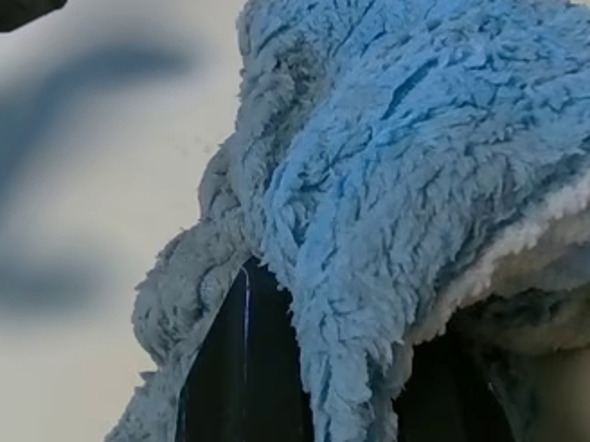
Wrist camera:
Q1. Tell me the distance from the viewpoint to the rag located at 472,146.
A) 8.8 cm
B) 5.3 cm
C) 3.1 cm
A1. A

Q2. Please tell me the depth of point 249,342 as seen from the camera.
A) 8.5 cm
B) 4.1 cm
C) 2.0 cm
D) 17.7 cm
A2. A

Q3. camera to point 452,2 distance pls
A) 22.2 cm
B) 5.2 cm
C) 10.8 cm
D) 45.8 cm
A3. C

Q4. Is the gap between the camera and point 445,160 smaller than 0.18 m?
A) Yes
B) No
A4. A

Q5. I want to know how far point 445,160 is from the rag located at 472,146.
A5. 0.4 cm

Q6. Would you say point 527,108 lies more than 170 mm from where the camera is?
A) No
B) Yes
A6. A

